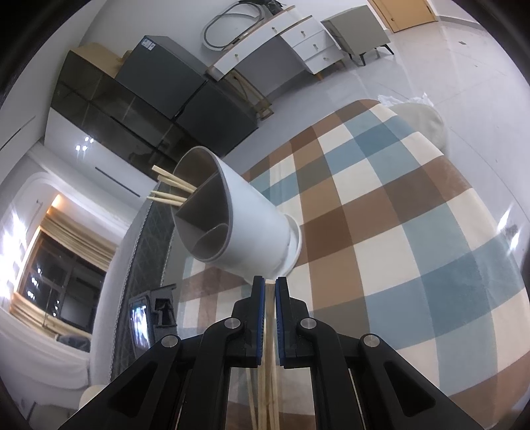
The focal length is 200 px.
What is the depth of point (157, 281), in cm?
81.1
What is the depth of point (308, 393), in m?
0.166
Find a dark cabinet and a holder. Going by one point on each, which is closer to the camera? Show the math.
Dark cabinet: at (149, 99), depth ≈ 125.9 cm
Holder: at (238, 225), depth ≈ 19.9 cm
Comparison: 19.9 < 125.9
Closer: holder
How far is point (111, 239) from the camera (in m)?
3.168
